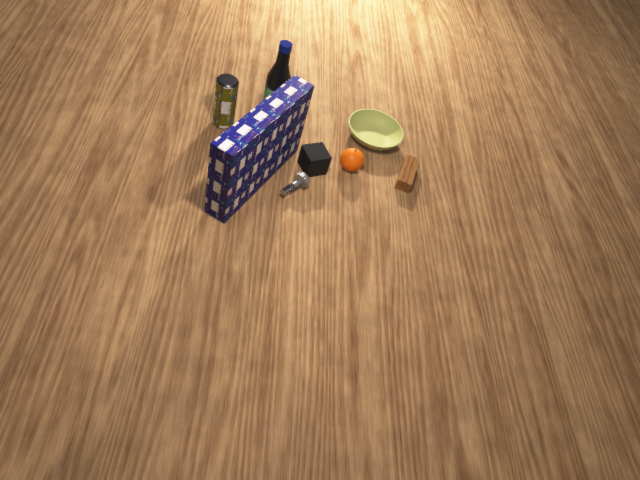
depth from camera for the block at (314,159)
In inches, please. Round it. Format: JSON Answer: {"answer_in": 49}
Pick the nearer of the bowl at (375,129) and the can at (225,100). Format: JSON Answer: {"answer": "can"}
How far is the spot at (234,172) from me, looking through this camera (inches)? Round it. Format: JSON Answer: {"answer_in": 40}
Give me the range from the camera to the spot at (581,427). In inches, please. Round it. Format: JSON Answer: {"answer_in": 40}
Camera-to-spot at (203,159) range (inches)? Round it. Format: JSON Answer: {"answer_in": 48}
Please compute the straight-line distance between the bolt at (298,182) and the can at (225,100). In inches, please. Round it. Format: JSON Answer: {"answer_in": 10}
